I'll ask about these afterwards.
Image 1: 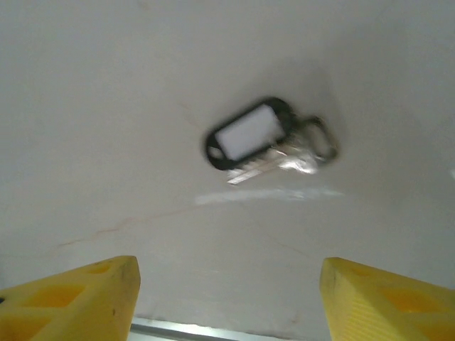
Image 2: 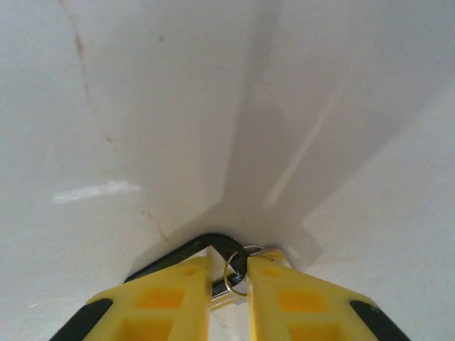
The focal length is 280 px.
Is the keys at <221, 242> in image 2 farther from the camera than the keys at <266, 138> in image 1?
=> nope
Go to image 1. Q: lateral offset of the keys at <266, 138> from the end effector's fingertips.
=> right: 16 mm
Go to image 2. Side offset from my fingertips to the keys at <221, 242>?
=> left: 3 mm
